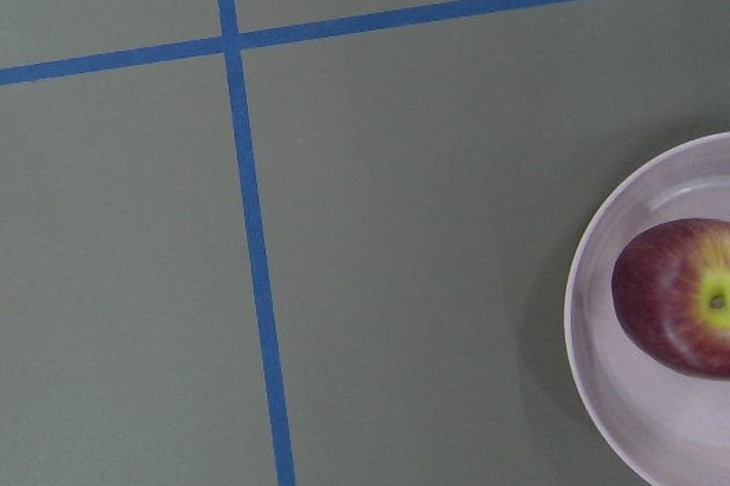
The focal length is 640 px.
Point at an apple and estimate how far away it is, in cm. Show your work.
Position in the image: (669, 285)
Edge pixels: (670, 222), (670, 366)
Size in pixels = 366 - 222 = 144 px
True size: about 6.7 cm
Depth = focal length * true size / size in pixels = 640 * 6.7 / 144 = 29.8 cm
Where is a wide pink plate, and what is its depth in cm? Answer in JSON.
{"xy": [661, 417], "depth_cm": 34.9}
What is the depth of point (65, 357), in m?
0.381
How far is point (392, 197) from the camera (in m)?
0.372
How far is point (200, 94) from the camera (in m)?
0.385
